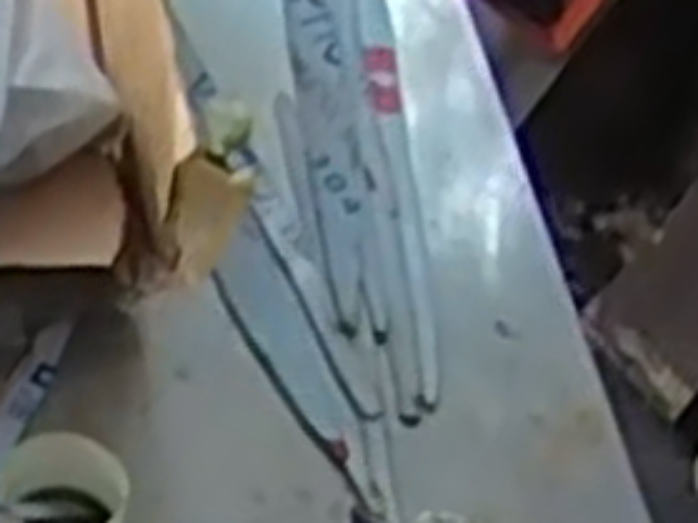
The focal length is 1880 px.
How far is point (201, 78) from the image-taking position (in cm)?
123.5

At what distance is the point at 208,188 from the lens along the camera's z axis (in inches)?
40.34

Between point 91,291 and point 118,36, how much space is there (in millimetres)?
180

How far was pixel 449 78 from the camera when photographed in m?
1.36

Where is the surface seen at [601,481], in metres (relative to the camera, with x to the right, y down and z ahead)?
(0.142, 0.125, 1.079)

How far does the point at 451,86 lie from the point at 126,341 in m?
0.38

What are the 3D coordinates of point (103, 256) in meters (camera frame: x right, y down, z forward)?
(-0.140, -0.003, 1.075)

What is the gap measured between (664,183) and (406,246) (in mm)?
1120

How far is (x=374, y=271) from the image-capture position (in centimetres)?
116.5

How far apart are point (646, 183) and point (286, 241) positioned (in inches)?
45.35

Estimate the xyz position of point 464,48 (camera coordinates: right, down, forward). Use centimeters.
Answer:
(8.1, -15.2, 137.4)

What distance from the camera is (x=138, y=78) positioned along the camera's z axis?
1.10 meters

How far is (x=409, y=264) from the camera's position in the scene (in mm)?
1181

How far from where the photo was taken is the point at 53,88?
1.09m

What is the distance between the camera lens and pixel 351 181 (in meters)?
1.22

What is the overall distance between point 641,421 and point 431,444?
957mm

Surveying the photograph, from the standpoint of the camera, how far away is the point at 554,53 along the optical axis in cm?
215.6
